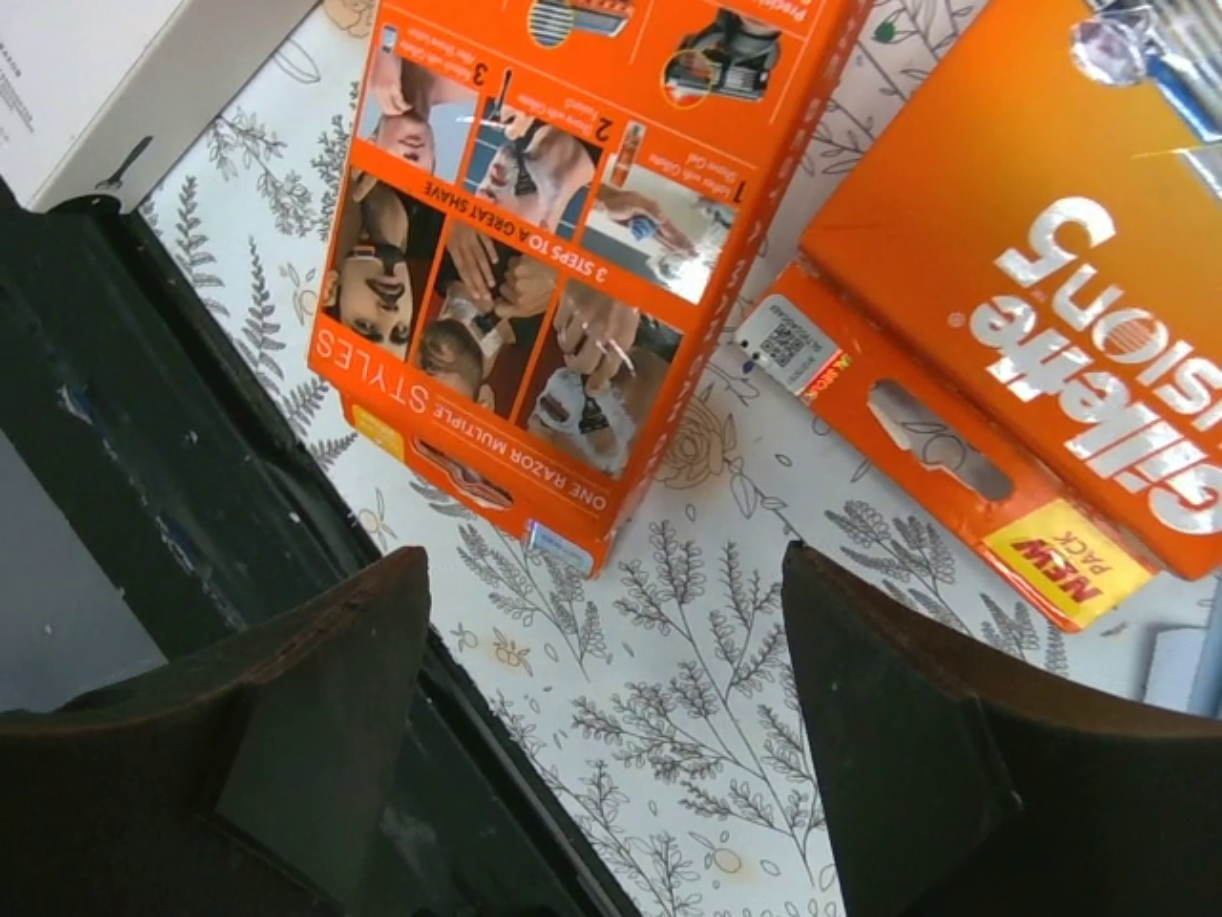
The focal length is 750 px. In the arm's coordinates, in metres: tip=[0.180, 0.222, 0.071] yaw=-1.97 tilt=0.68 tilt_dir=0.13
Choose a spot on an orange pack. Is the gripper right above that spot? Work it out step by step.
Orange pack: pixel (1028, 228)
Spot straight below the gripper: (690, 478)
Gap right in the image ≈ 0.070 m
Gap up in the image ≈ 0.064 m
Image right, in the arm's axes = (cos(yaw), sin(yaw)) = (cos(-1.97), sin(-1.97)) = (-0.389, -0.921)
Image up, in the arm's axes = (-sin(yaw), cos(yaw)) = (0.921, -0.389)
Move = gap right × image right + gap up × image up = 0.070 × (-0.389, -0.921) + 0.064 × (0.921, -0.389) = (0.032, -0.089) m
Target = tip + move = (0.180, 0.222) + (0.032, -0.089) = (0.212, 0.133) m
Length of the move = √(0.032² + (-0.089)²) = 0.095 m
Lined up (within 0.02 m)? 0.095 ≥ 0.02, so no
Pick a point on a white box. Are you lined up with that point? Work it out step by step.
White box: pixel (111, 85)
Spot straight below the gripper: (690, 478)
Gap right in the image ≈ -0.146 m
Gap up in the image ≈ 0.100 m
Image right, in the arm's axes = (cos(yaw), sin(yaw)) = (cos(-1.97), sin(-1.97)) = (-0.389, -0.921)
Image up, in the arm's axes = (-sin(yaw), cos(yaw)) = (0.921, -0.389)
Move = gap right × image right + gap up × image up = -0.146 × (-0.389, -0.921) + 0.100 × (0.921, -0.389) = (0.149, 0.096) m
Target = tip + move = (0.180, 0.222) + (0.149, 0.096) = (0.329, 0.318) m
Length of the move = √(0.149² + 0.096²) = 0.177 m
Lined up (within 0.02 m)? 0.177 ≥ 0.02, so no
